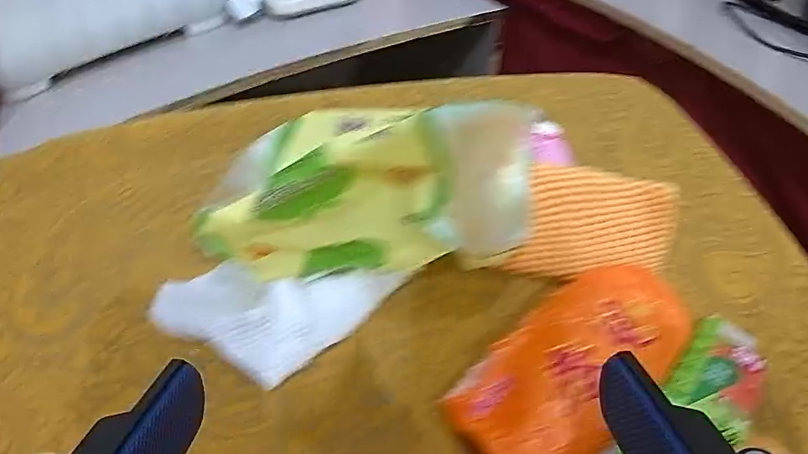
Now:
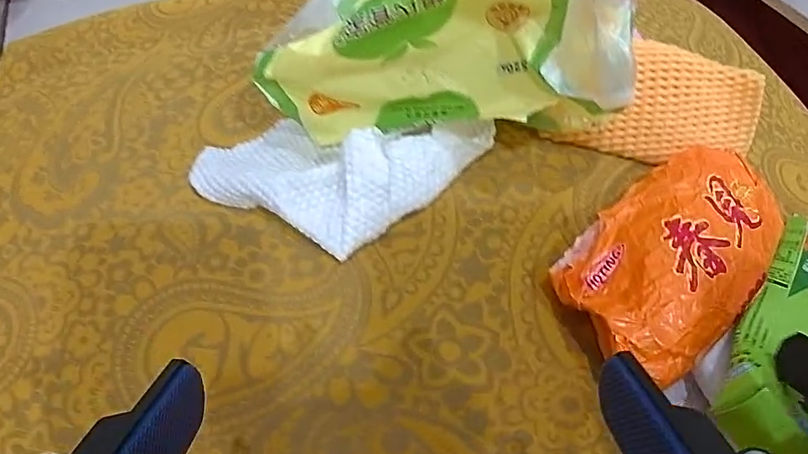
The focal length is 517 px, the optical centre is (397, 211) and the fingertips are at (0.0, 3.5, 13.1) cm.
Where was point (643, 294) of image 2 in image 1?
[525, 419]
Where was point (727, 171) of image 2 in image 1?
[624, 292]
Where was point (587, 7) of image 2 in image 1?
[474, 167]
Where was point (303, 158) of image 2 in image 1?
[245, 295]
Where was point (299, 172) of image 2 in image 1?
[238, 313]
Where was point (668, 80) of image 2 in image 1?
[577, 203]
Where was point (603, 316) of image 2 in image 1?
[488, 438]
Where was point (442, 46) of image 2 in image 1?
[351, 202]
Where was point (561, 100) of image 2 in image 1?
[454, 249]
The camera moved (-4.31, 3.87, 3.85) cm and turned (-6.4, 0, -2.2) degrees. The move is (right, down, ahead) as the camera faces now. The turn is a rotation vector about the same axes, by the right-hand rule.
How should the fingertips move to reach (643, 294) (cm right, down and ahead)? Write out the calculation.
Same point in image 1: (525, 419)
Lens distortion: too large to triangulate
Depth by eye ~ 18.2 cm
Right of the camera ~ 9.5 cm
Down from the camera ~ 3.2 cm
Offset = (right, down, depth) - fingertips = (9.5, 3.2, 18.2) - (0.0, 3.5, 13.1) = (9.5, -0.3, 5.1) cm
Between the fingers? no
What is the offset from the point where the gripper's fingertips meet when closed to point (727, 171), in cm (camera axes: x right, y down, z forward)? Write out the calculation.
Same point in image 1: (624, 292)
Lens distortion: too large to triangulate
Depth by eye ~ 21.6 cm
Right of the camera ~ 16.2 cm
Down from the camera ~ -2.0 cm
Offset = (right, down, depth) - fingertips = (16.2, -2.0, 21.6) - (0.0, 3.5, 13.1) = (16.2, -5.5, 8.5) cm
Between the fingers? no
